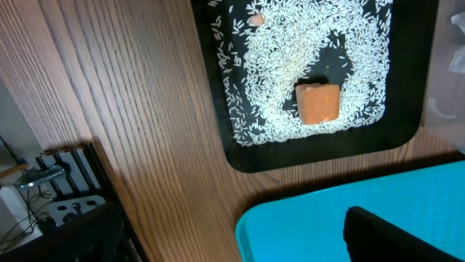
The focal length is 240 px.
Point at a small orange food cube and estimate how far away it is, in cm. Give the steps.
Pixel: (317, 95)
Endpoints: (297, 105), (338, 102)
Apparent size = √((338 − 297)² + (105 − 102)²) = 41 px
True size ≈ 3.9 cm
Distance from the camera = focal length × true size ÷ apparent size = 240 × 3.9 ÷ 41 = 22.8 cm
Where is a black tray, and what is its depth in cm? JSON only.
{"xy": [380, 137], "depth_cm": 26.2}
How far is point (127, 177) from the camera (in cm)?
28.0
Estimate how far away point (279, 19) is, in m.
0.213
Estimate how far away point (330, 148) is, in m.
0.261
